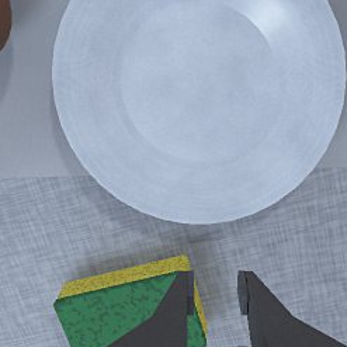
[INFO] viewer distance to point x=79, y=100: 315mm.
[INFO] depth at the sponge seen at x=121, y=305: 339mm.
[INFO] the plate seen at x=199, y=73 depth from viewpoint: 316mm.
[INFO] point x=213, y=142 camera range: 328mm.
[INFO] point x=293, y=130 z-depth: 314mm.
[INFO] point x=45, y=90 depth (from camera): 332mm.
